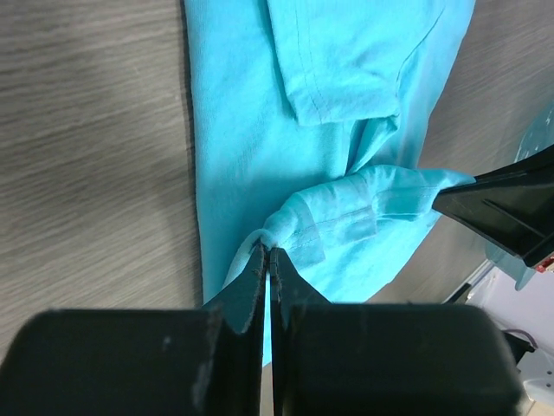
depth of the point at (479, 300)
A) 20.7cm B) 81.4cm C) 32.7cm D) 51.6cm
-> B
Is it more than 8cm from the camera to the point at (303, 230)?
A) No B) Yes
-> B
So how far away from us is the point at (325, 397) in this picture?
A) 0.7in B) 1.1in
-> B
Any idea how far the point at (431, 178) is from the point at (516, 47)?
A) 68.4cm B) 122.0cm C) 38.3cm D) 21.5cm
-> D
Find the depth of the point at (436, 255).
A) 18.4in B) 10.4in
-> A
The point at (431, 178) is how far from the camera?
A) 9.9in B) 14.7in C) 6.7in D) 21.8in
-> A
